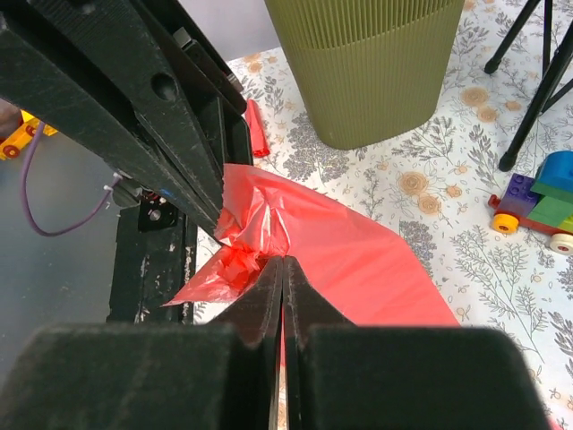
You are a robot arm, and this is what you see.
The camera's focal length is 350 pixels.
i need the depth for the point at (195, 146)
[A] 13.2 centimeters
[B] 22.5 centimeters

[A]

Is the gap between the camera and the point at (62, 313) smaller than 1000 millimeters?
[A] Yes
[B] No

[A]

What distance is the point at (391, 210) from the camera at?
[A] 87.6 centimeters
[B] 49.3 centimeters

[B]

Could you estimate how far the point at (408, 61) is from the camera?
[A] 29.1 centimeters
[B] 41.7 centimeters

[B]

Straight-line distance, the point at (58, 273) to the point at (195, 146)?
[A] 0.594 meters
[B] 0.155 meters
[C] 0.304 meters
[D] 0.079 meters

[A]

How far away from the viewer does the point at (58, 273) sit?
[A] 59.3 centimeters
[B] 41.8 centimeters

[A]

